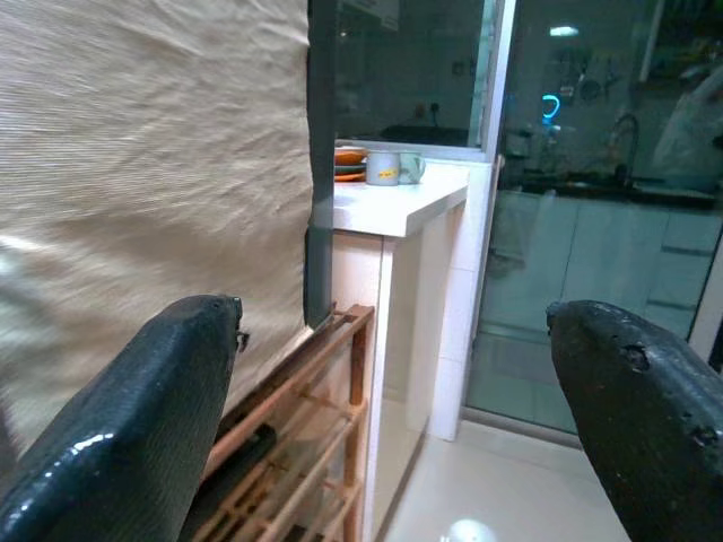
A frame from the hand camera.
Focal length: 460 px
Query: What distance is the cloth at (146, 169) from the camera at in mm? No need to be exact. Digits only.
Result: 304
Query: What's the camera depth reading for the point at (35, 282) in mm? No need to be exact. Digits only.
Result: 254
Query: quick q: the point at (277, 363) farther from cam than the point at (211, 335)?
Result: yes
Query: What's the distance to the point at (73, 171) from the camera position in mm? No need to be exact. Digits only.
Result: 262
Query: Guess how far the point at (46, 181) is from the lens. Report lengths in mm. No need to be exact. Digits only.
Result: 252
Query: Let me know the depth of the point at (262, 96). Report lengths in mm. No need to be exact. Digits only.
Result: 409
